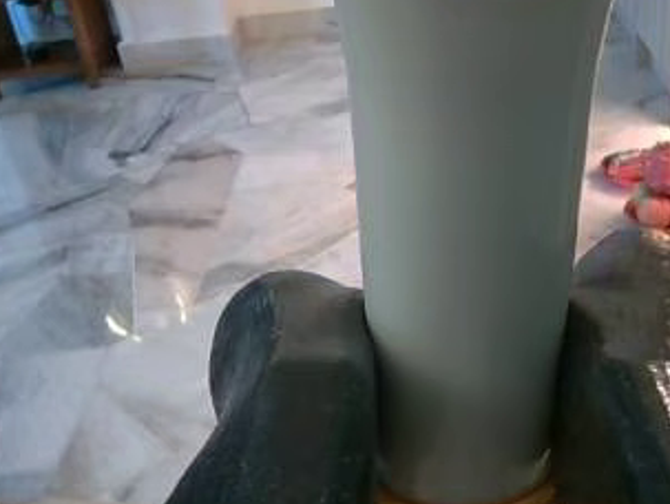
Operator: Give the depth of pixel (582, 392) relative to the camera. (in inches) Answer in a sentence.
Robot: From where the picture was taken, pixel (582, 392) is about 3.1 inches away.
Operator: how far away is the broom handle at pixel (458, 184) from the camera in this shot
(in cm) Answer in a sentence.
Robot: Relative to the camera, the broom handle at pixel (458, 184) sits at a depth of 7.3 centimetres.
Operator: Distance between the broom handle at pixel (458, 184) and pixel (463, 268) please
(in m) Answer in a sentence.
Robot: In the real scene, the broom handle at pixel (458, 184) and pixel (463, 268) are separated by 0.008 metres, point to point.
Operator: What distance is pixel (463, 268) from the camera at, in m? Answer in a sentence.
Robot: Pixel (463, 268) appears at a camera distance of 0.078 metres.
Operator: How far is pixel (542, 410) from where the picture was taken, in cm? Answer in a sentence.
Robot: Seen from the camera, pixel (542, 410) lies at a depth of 8.8 centimetres.
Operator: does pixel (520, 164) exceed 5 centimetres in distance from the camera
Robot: Yes
